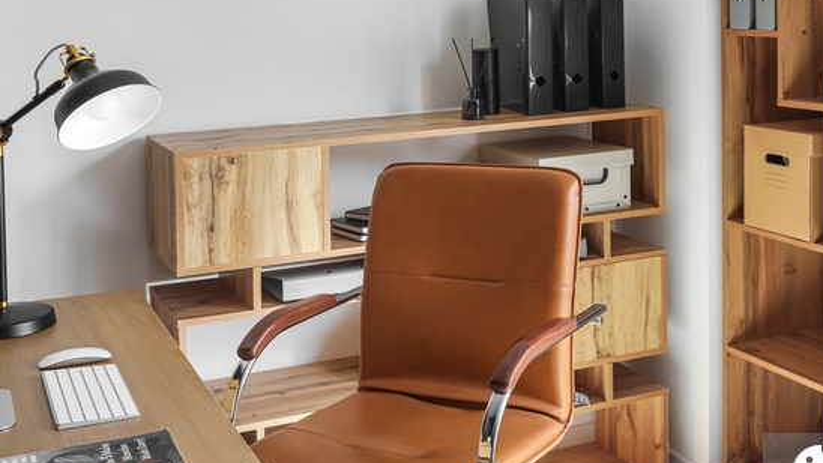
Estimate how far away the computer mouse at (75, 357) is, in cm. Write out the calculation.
Edges: (38, 362), (111, 353)
Actual span ≈ 14.1 cm
Span in the image = √((111 - 38)² + (362 - 353)²) = 74 px
Focal length ≈ 1140 px
Depth = focal length × actual span / span in the image = 1140 × 14.1 / 74 = 217.2 cm
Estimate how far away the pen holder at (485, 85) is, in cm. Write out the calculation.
Edges: (484, 47), (488, 114)
Actual span ≈ 19.2 cm
Span in the image = √((488 - 484)² + (114 - 47)²) = 67 px
Depth = focal length × actual span / span in the image = 1140 × 19.2 / 67 = 326.7 cm
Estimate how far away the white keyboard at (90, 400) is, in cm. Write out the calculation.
Edges: (47, 401), (128, 388)
Actual span ≈ 14.3 cm
Span in the image = √((128 - 47)² + (401 - 388)²) = 82 px
Depth = focal length × actual span / span in the image = 1140 × 14.3 / 82 = 198.8 cm
